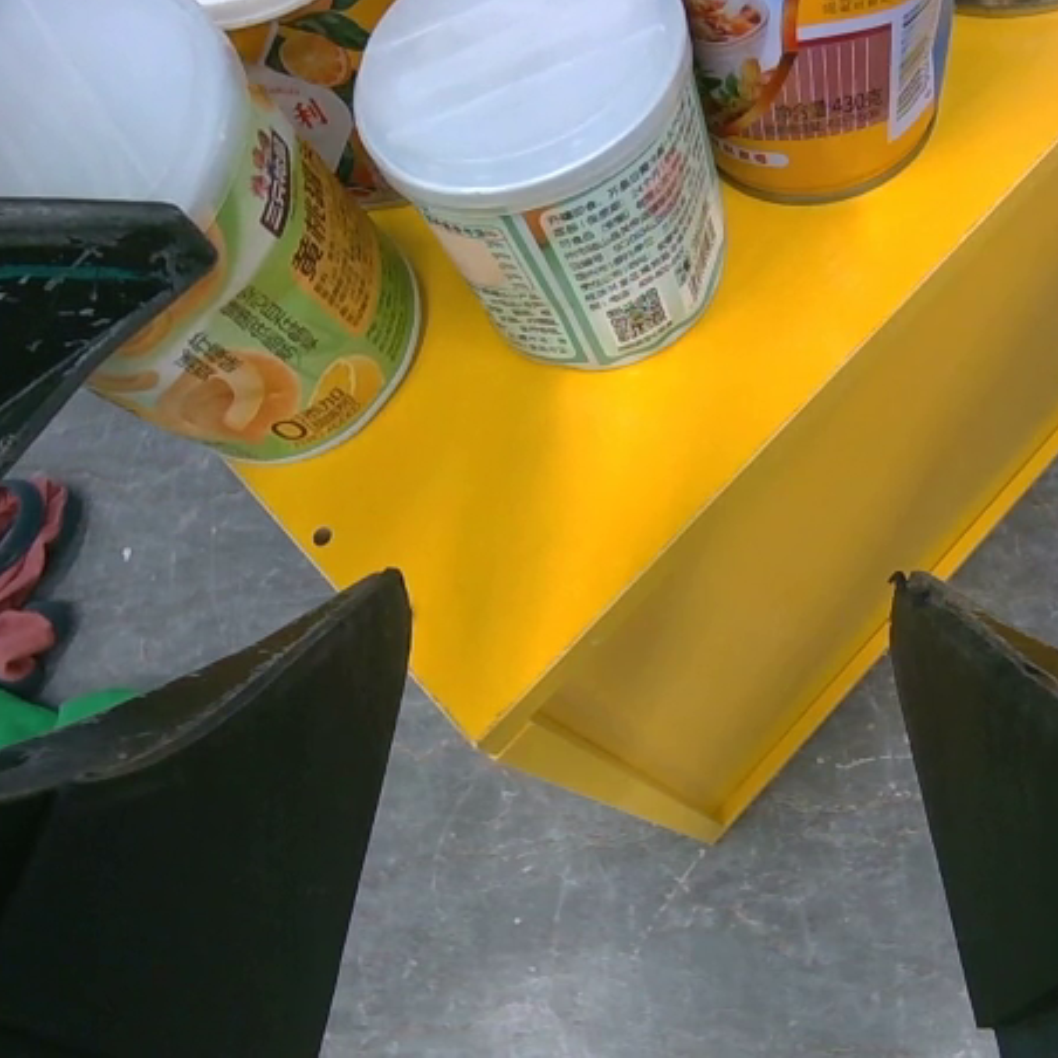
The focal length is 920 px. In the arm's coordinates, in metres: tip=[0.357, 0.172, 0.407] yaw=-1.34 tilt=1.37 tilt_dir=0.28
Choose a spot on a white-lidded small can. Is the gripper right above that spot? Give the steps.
White-lidded small can: pixel (525, 87)
Spot straight below the gripper: (805, 853)
Gap right in the picture ≈ -0.017 m
Gap up in the picture ≈ 0.093 m
Picture right, in the arm's axes = (cos(yaw), sin(yaw)) = (cos(-1.34), sin(-1.34)) = (0.229, -0.973)
Picture up, in the arm's axes = (-sin(yaw), cos(yaw)) = (0.973, 0.229)
Move = gap right × picture right + gap up × picture up = -0.017 × (0.229, -0.973) + 0.093 × (0.973, 0.229) = (0.087, 0.038) m
Target = tip + move = (0.357, 0.172) + (0.087, 0.038) = (0.444, 0.210) m
Distance to move = √(0.087² + 0.038²) = 0.095 m
Lined up (within 0.02 m)? 0.095 ≥ 0.02, so no
